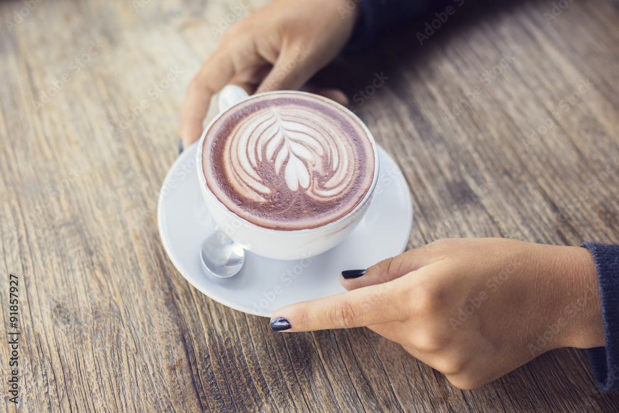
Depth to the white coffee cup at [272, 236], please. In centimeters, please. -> Depth: 28.6 cm.
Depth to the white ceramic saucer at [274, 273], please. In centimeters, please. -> Depth: 32.4 cm.
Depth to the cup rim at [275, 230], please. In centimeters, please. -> Depth: 28.4 cm.
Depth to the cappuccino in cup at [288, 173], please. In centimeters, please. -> Depth: 31.3 cm.
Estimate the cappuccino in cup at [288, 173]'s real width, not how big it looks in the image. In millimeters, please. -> Around 97 mm, I'd say.
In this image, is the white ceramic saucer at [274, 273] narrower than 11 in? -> yes
